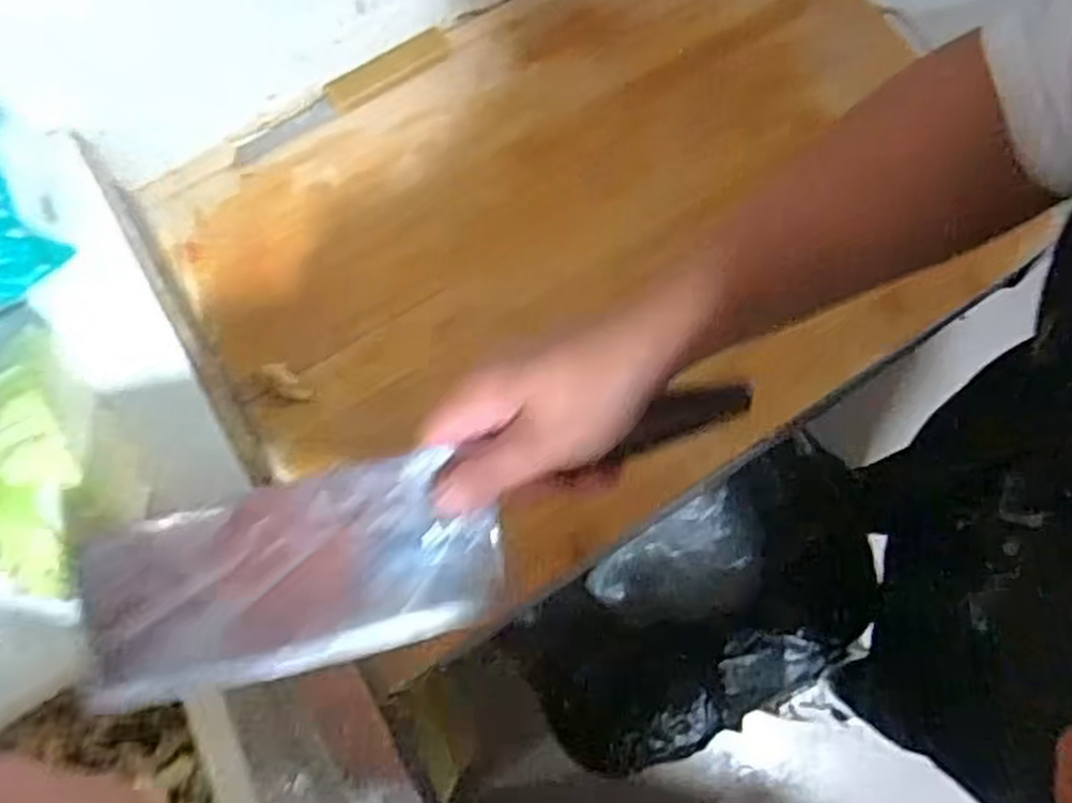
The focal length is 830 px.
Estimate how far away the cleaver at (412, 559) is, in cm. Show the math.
Endpoints: (76, 573), (752, 403)
Real size ≈ 30.5 cm
Apparent size = √((752 − 76)² + (573 − 403)²) = 697 px
Depth = focal length × real size ÷ apparent size = 830 × 30.5 ÷ 697 = 36.3 cm
